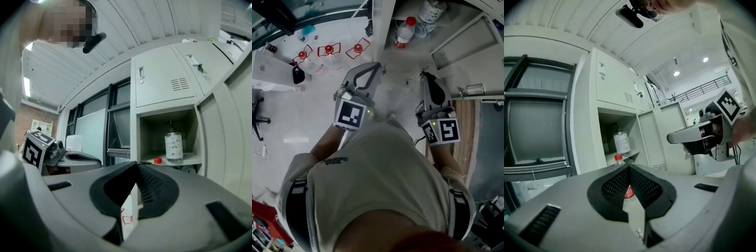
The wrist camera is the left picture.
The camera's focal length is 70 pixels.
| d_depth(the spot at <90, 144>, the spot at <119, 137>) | 24 centimeters. |
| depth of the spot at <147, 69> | 34 centimeters. |
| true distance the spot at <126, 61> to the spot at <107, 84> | 74 centimeters. |
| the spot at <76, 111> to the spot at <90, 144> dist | 153 centimeters. |
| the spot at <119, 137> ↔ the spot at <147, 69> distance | 128 centimeters. |
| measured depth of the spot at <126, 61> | 114 centimeters. |
